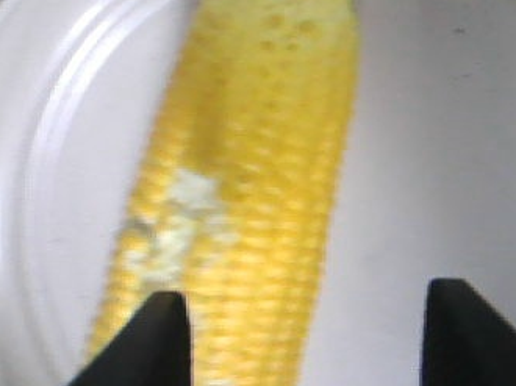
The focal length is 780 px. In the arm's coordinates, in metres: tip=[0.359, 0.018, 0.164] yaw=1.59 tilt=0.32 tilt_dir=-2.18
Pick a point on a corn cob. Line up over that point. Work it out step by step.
Corn cob: at (250, 189)
Where the gripper would land: (377, 200)
Offset right in the picture ≈ -0.023 m
Offset up in the picture ≈ 0.009 m
Picture right, in the arm's axes = (cos(yaw), sin(yaw)) = (cos(1.59), sin(1.59)) = (-0.019, 1.000)
Picture up, in the arm's axes = (-sin(yaw), cos(yaw)) = (-1.000, -0.019)
Move = offset right × picture right + offset up × picture up = -0.023 × (-0.019, 1.000) + 0.009 × (-1.000, -0.019) = (-0.009, -0.023) m
Target = tip + move = (0.359, 0.018) + (-0.009, -0.023) = (0.350, -0.005) m
Length of the move = √((-0.009)² + (-0.023)²) = 0.025 m
Lined up to begin with (within 0.02 m)? 0.025 ≥ 0.02, so no
